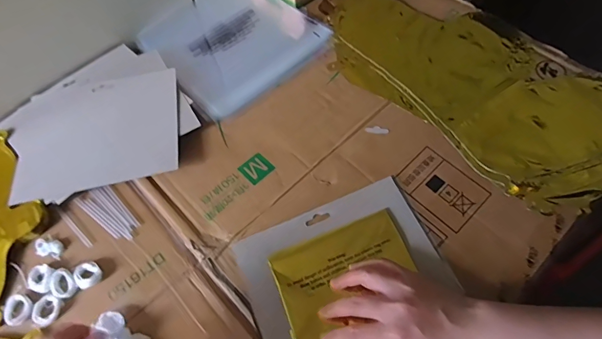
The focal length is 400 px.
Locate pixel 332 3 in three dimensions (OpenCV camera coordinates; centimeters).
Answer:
(4.9, -25.2, 60.3)

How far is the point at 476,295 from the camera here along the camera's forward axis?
389 millimetres

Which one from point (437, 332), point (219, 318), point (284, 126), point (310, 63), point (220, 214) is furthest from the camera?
point (310, 63)

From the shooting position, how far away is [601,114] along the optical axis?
47.6 centimetres

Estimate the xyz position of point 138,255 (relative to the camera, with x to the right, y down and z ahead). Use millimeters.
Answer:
(-175, 93, 432)

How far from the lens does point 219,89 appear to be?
0.54 meters

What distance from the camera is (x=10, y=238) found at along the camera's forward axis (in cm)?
44.5

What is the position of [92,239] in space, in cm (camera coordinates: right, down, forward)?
(-23.1, 7.8, 44.8)

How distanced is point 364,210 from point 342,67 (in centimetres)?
21.7

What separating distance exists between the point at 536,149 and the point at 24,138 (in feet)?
2.08

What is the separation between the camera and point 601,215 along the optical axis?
740mm

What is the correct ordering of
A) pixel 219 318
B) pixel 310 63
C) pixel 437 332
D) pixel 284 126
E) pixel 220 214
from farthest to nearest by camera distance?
pixel 310 63 → pixel 284 126 → pixel 220 214 → pixel 219 318 → pixel 437 332

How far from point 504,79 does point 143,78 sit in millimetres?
482

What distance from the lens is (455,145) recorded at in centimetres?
46.7

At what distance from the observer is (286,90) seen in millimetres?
533

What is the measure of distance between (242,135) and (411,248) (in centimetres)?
24.4

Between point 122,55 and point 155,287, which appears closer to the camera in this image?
point 155,287

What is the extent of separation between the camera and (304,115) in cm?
50.5

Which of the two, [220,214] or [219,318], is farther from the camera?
[220,214]

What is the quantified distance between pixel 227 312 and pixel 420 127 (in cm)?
30.8

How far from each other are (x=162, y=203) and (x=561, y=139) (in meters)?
0.48

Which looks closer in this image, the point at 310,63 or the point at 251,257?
the point at 251,257

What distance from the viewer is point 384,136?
0.48m
